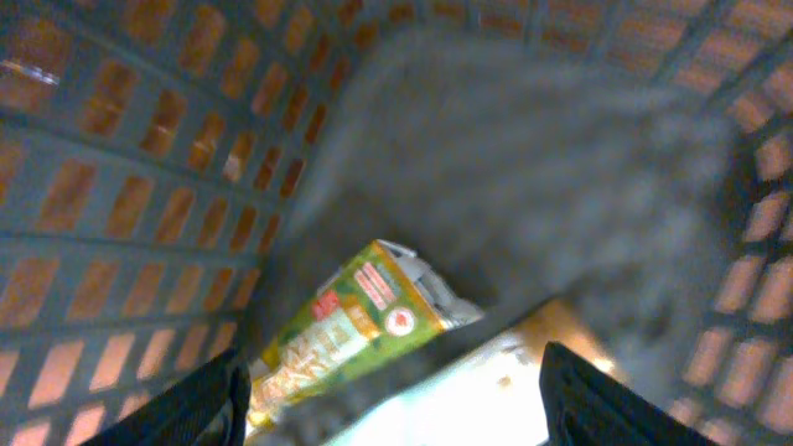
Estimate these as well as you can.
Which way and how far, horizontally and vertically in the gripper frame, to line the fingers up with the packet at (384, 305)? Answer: left: 0.6 centimeters, down: 5.2 centimeters
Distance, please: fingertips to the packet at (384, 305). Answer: ~10.5 centimeters
